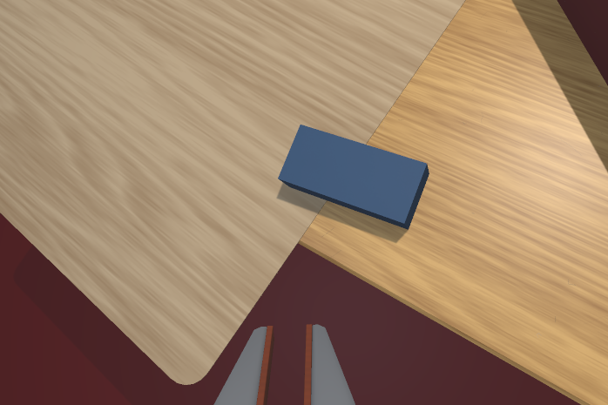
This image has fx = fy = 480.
Input: Where does the block at (355, 175) sit laterally compared with the fingertips? I need it in cm. Reply in plain English.
Output: 2.5 centimetres right, roughly.
Input: How far away along the pointing direction is the block at (355, 175) from the gripper fingertips? I need it in cm. Reply in plain English.
Output: Looks like 11.9 centimetres.
Input: For this frame, decide whether the end effector is aligned with the point at (445, 108) to within 3 centimetres.
Output: no
Input: I need to know whether the point at (113, 299) is less than 10 centimetres from the hand's fingertips.
Output: no
